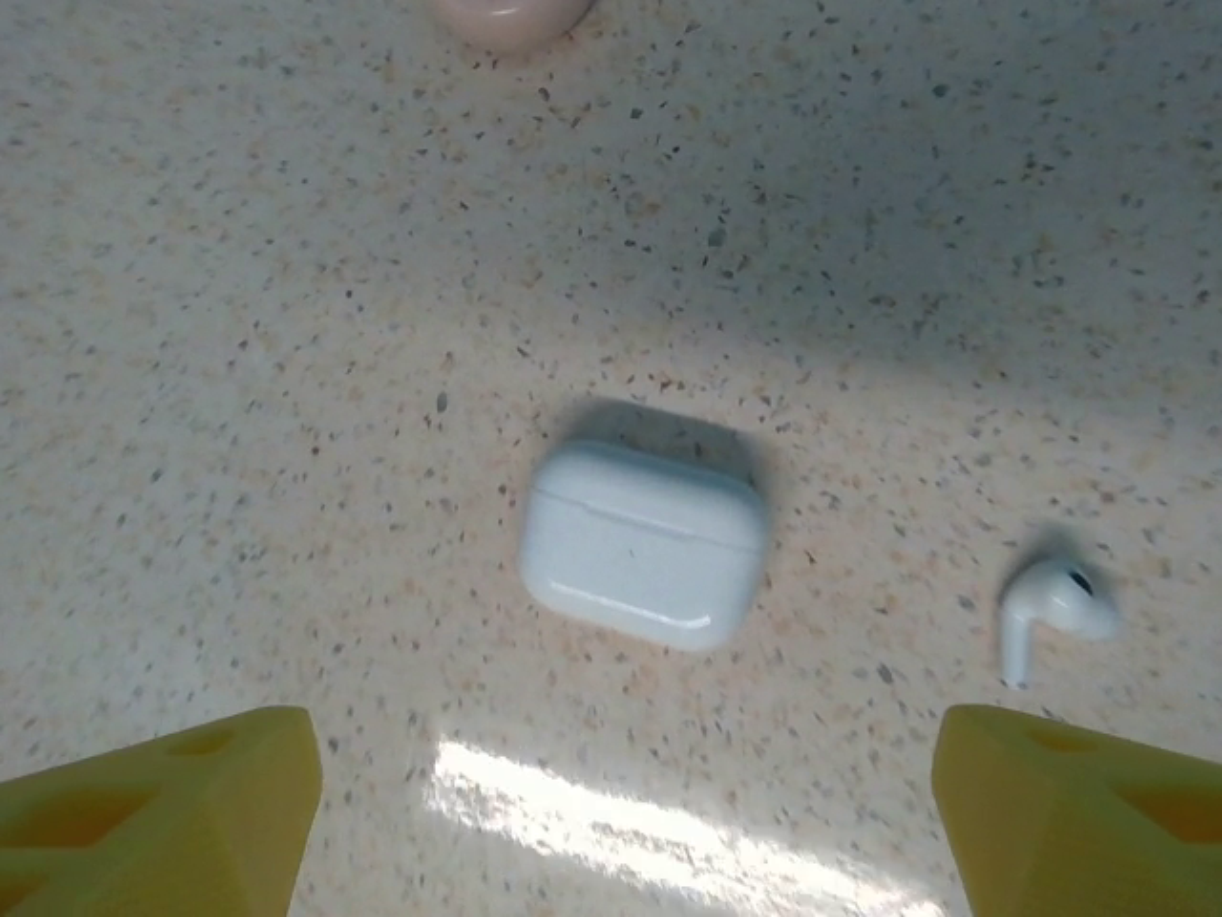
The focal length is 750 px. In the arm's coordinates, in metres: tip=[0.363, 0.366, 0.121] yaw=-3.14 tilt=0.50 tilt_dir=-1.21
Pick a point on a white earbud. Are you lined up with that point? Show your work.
White earbud: pixel (1051, 593)
Spot straight below the gripper: (690, 616)
Error right in the image ≈ 0.080 m
Error up in the image ≈ 0.006 m
Image right, in the arm's axes = (cos(yaw), sin(yaw)) = (cos(-3.14), sin(-3.14)) = (-1.000, -0.002)
Image up, in the arm's axes = (-sin(yaw), cos(yaw)) = (0.002, -1.000)
Move = error right × image right + error up × image up = 0.080 × (-1.000, -0.002) + 0.006 × (0.002, -1.000) = (-0.080, -0.006) m
Target = tip + move = (0.363, 0.366) + (-0.080, -0.006) = (0.283, 0.360) m
Length of the move = √((-0.080)² + (-0.006)²) = 0.080 m
Lined up (within 0.02 m)? 0.080 ≥ 0.02, so no
